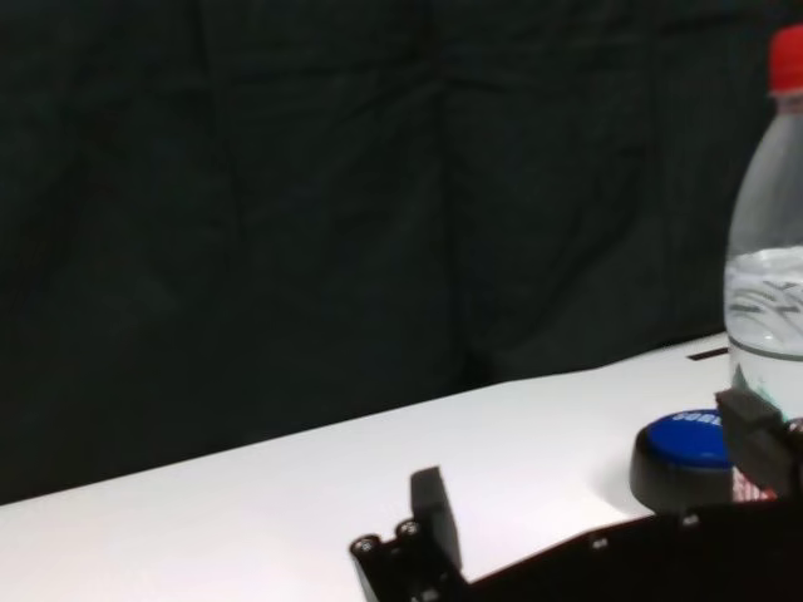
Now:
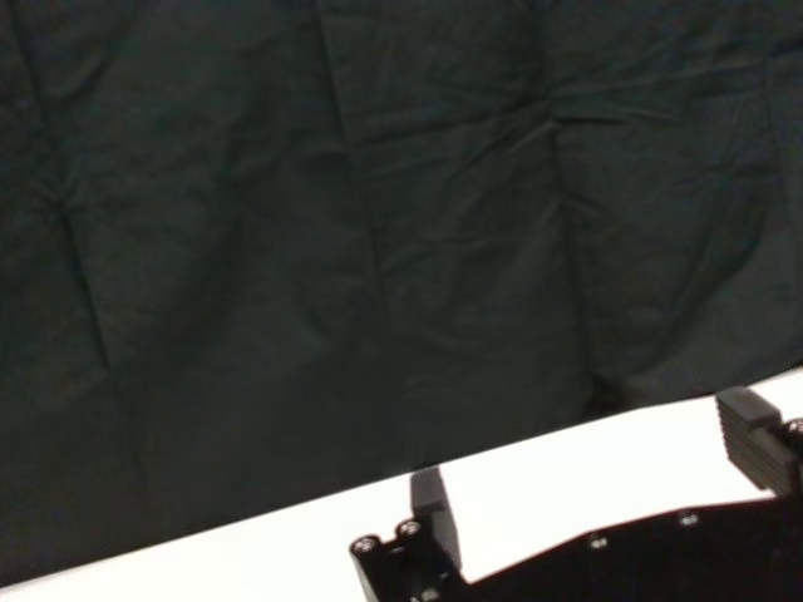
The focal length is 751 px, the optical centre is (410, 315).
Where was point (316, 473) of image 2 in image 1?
[164, 439]
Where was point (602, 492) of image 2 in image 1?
[460, 467]
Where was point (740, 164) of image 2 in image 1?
[620, 144]
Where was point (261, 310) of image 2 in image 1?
[106, 259]
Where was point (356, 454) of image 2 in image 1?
[210, 421]
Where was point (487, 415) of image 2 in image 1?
[353, 384]
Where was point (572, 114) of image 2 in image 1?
[458, 76]
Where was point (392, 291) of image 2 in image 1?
[256, 248]
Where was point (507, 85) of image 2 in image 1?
[392, 37]
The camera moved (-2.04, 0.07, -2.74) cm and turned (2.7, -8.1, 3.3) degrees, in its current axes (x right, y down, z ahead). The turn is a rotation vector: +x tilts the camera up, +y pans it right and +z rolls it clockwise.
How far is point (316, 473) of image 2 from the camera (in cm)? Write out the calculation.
Same point in image 1: (164, 439)
Lens distortion: small
Corrected for the turn = (164, 439) rotated by (-2.7, 8.1, -3.3) degrees = (284, 481)
Disparity in x = 284 - 316 = -32 px
Pixels from centre = 284 - 410 = -126 px
Depth = (focal length * move right - pixels from centre * move ahead) / disparity = (751 * (-2.04) - (-126) * (-2.74)) / (-32) = (-1532.04 - 345.24) / (-32) = -1877.28 / (-32) = 58.7 cm
